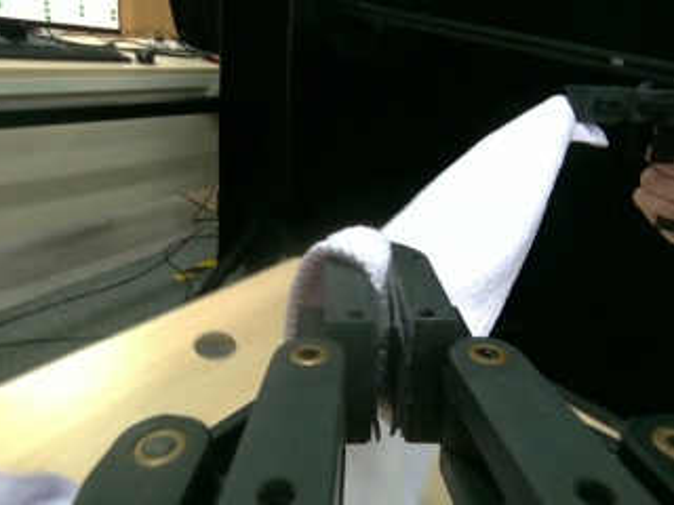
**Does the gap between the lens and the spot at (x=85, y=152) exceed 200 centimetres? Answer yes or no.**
no

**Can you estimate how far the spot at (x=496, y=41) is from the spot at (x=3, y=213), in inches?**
56.5 inches

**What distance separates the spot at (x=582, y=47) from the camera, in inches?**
37.9 inches

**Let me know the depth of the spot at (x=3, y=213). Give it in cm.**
133.4 centimetres

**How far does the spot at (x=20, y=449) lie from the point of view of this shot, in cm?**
38.7 centimetres

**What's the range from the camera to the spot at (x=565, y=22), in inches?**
38.7 inches

